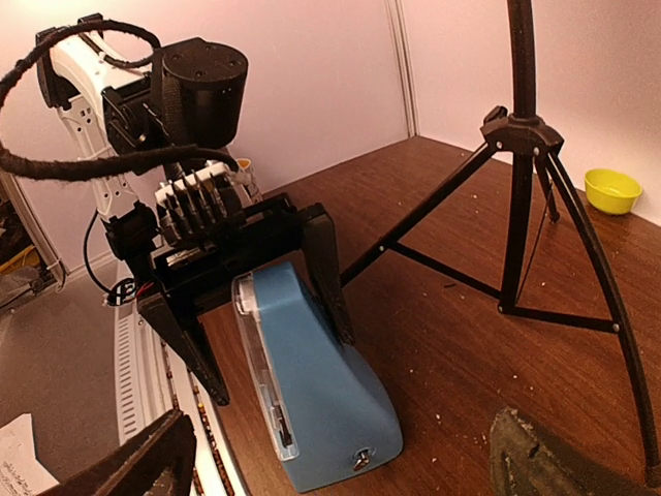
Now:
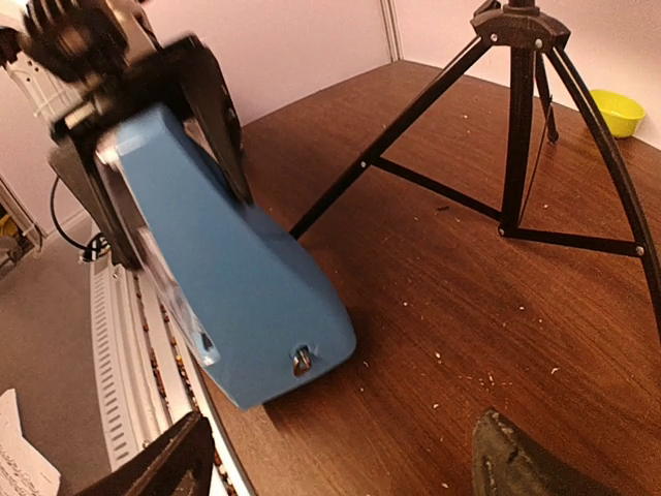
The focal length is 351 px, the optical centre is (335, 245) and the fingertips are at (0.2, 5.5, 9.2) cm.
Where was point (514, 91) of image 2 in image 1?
[514, 189]
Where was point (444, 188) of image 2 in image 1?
[451, 270]
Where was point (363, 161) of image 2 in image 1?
[381, 245]
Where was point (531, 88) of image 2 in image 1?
[529, 186]
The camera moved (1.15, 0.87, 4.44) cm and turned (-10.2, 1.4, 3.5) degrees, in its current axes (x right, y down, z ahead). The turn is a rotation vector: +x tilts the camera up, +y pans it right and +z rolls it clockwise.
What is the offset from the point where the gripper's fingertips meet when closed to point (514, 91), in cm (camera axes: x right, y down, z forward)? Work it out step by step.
In image 1: (514, 189)
Lens distortion: too large to triangulate
Estimated depth: about 22.1 cm
Right of the camera: about 13.4 cm
Down from the camera: about -11.5 cm
From the fingertips = (right, down, depth) - fingertips = (13.4, -11.5, 22.1) - (0.2, 5.5, 9.2) = (13.2, -17.0, 12.9) cm
Is that point where the fingertips would close? no
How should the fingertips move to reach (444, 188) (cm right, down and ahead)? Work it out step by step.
In image 1: (451, 270)
Lens distortion: too large to triangulate
Estimated depth: about 31.3 cm
Right of the camera: about 10.1 cm
Down from the camera: about -5.3 cm
From the fingertips = (right, down, depth) - fingertips = (10.1, -5.3, 31.3) - (0.2, 5.5, 9.2) = (9.9, -10.8, 22.1) cm
Is that point where the fingertips would close? no
